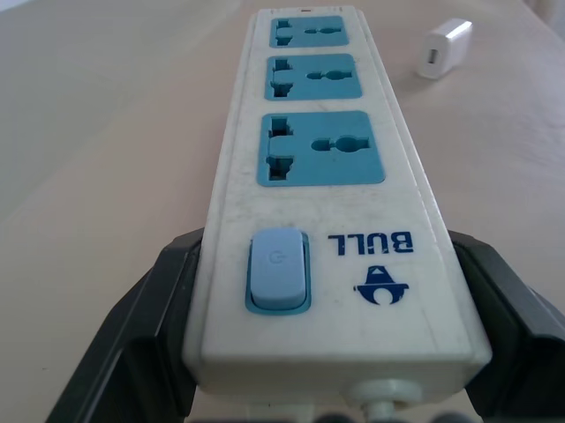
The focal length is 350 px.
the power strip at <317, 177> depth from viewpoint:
9.0 centimetres
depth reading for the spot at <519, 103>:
26.1 centimetres
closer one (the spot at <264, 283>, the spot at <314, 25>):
The spot at <264, 283>
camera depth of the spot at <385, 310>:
6.4 centimetres
